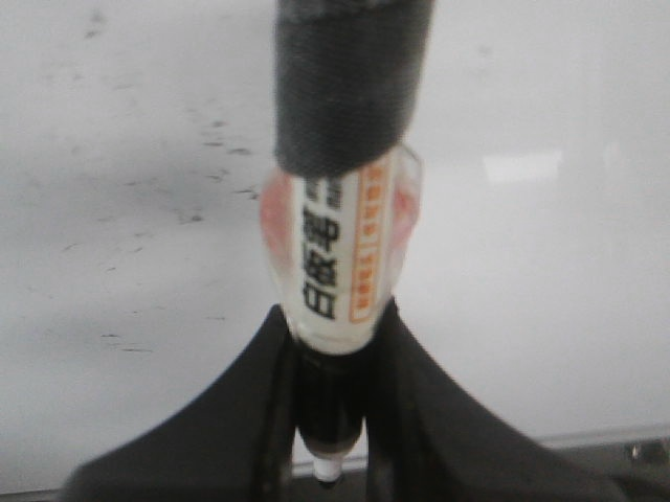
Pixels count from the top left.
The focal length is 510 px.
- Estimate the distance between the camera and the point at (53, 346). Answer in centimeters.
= 22.5
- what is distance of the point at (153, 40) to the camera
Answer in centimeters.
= 13.4
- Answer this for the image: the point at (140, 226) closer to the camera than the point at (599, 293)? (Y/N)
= Y
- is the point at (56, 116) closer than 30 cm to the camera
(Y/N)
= Y
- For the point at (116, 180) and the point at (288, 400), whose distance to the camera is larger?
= point at (116, 180)
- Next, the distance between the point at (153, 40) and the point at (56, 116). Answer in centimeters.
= 4.0
